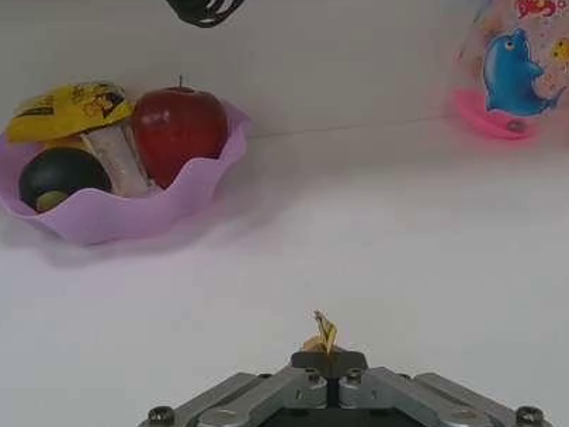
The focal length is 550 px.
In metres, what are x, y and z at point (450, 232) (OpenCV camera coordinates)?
(0.116, 0.013, 0.383)

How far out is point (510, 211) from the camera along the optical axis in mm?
401

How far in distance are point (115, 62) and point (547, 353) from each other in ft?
1.423

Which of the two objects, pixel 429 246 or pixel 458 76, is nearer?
pixel 429 246

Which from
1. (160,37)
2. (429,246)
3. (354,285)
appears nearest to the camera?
(354,285)

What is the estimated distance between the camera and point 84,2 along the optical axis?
491 mm

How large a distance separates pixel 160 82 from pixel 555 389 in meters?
0.423

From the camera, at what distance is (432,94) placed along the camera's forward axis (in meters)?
0.557

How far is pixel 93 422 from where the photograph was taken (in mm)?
265

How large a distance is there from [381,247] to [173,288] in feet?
0.460

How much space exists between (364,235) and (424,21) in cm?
24.9

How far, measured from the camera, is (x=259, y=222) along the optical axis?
16.37 inches

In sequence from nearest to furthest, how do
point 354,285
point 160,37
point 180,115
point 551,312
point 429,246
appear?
point 551,312 → point 354,285 → point 429,246 → point 180,115 → point 160,37

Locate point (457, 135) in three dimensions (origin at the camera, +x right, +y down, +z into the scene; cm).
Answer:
(16.6, -7.5, 52.6)

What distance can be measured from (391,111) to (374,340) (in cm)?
32.1

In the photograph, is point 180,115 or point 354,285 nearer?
point 354,285

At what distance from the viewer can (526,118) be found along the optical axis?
0.484 metres

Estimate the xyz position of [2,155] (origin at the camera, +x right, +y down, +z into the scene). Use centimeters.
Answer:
(-22.3, -4.6, 44.1)

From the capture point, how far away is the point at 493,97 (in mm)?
473

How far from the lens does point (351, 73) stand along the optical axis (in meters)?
0.540

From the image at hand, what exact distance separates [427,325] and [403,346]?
0.071 ft

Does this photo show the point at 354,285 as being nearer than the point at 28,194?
Yes

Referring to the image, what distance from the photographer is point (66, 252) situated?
40.0cm
